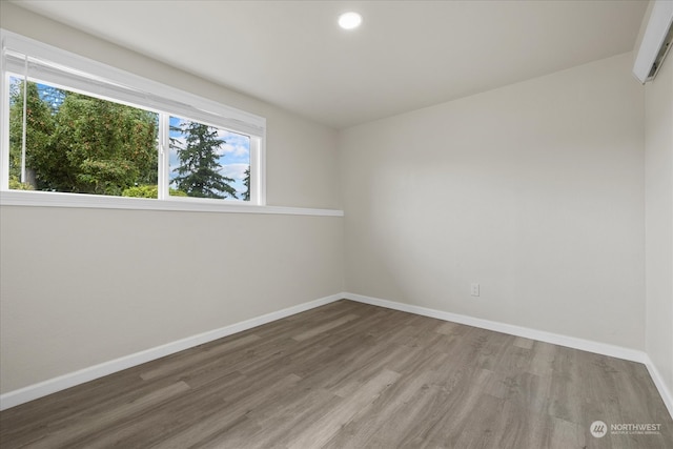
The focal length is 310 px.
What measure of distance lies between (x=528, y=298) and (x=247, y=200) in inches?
111

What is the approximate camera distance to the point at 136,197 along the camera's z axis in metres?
2.34

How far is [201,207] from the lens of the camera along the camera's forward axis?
8.56 ft

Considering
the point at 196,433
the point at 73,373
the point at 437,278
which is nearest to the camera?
the point at 196,433

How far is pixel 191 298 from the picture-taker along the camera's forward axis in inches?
101

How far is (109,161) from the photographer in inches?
87.7

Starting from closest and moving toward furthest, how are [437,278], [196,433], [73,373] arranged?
[196,433], [73,373], [437,278]

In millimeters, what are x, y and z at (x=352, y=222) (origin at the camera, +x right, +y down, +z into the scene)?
(215, -28, 4043)

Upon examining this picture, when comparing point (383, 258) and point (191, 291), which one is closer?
point (191, 291)

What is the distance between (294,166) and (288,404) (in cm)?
249

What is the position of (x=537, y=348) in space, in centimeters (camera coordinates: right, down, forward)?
(164, 101, 249)

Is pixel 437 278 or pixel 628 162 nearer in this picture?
pixel 628 162

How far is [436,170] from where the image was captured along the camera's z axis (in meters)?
3.29

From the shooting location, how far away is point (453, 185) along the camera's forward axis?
317 centimetres

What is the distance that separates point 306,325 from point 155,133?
2175mm

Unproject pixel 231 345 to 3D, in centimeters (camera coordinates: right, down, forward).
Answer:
(-88, 101, 257)

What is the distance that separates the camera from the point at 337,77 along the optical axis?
267 centimetres

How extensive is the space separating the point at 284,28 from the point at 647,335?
10.8ft

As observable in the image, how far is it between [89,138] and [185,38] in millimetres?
967

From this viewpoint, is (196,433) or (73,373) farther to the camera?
(73,373)

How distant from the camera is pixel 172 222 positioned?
245 cm

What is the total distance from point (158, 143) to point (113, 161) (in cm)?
36

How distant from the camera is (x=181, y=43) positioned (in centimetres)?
216
